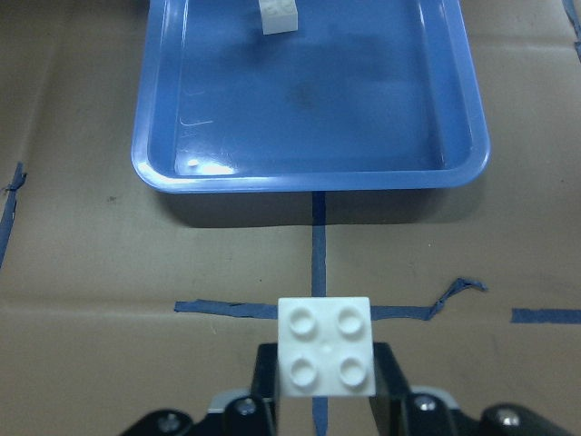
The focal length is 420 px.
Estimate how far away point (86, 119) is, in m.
0.358
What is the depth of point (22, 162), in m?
0.342
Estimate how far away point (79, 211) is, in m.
0.325
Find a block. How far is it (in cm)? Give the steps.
Location: (325, 338)
Edges: (325, 297), (326, 395)
Span in the image = sqrt((326 - 325)**2 + (395 - 297)**2) = 98 px
True span ~ 3.3 cm
Distance from the camera = focal length * true span / span in the image = 420 * 3.3 / 98 = 14.1 cm
